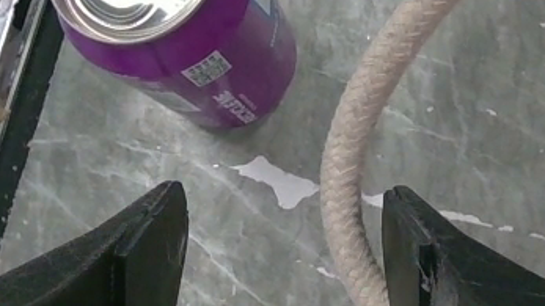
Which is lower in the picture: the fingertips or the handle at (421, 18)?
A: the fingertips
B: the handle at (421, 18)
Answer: A
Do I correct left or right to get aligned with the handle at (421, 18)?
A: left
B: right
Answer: B
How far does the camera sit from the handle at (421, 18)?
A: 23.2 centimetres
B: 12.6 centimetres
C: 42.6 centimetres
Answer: B
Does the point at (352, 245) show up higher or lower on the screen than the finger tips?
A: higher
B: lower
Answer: B
